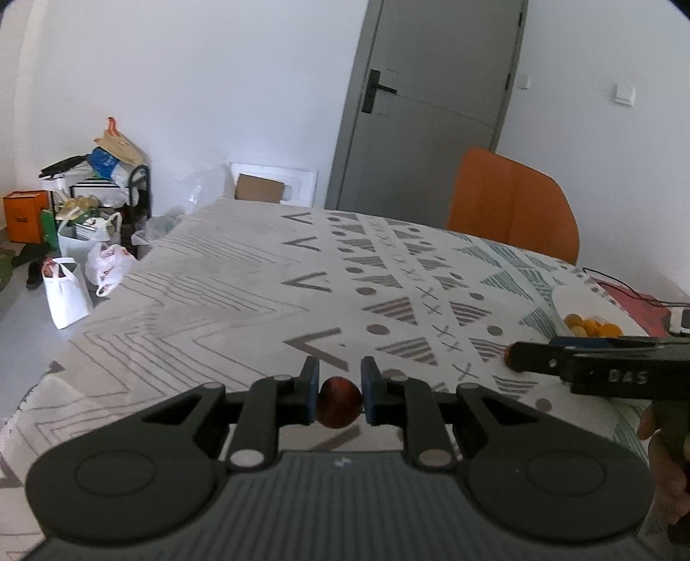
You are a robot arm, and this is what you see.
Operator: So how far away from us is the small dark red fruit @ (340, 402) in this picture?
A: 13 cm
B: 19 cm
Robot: A
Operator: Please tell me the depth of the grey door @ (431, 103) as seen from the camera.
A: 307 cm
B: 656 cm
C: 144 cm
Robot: C
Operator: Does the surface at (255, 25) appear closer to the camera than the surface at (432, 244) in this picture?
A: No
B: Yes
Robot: A
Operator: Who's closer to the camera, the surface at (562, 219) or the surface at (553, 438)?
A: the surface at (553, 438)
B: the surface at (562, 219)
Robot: A
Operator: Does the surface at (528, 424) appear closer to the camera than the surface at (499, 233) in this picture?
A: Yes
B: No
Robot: A
